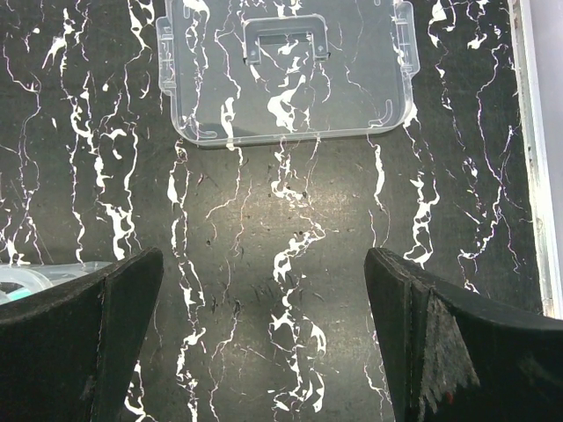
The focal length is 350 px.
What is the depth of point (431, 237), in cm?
32.9
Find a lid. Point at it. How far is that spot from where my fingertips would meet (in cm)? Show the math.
Where the fingertips would meet: pixel (263, 253), depth ≈ 14.9 cm
Lid: pixel (257, 70), depth ≈ 33.9 cm
Ahead = object depth − fingertip depth = 33.9 − 14.9 = 19.0 cm
Right of the fingertips ≈ -1.6 cm
Down from the fingertips ≈ -15.8 cm
Distance = √(ahead² + right² + down²) = √(19.0² + (-1.6)² + (-15.8)²) = 24.8 cm
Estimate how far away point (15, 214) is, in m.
0.324
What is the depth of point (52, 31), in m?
0.339
